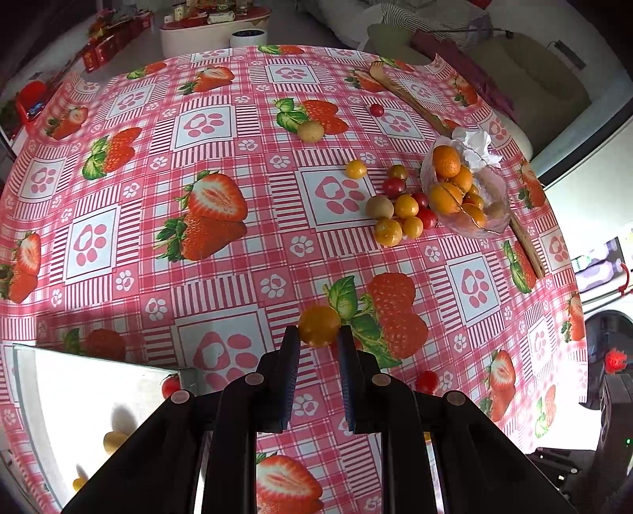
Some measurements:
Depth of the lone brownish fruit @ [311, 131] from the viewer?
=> The camera is 219 millimetres from the lone brownish fruit @ [311, 131].
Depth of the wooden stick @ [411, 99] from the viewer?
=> The camera is 315 millimetres from the wooden stick @ [411, 99].
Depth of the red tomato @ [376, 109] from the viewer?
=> The camera is 270 millimetres from the red tomato @ [376, 109].
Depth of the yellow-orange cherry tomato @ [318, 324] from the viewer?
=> The camera is 116 millimetres from the yellow-orange cherry tomato @ [318, 324].
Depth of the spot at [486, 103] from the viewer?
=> The camera is 301 millimetres from the spot at [486, 103].
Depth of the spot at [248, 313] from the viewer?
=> The camera is 174 millimetres from the spot at [248, 313].
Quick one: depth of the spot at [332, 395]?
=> Its depth is about 167 millimetres.
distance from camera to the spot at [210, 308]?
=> The camera is 166 millimetres from the spot at [210, 308].
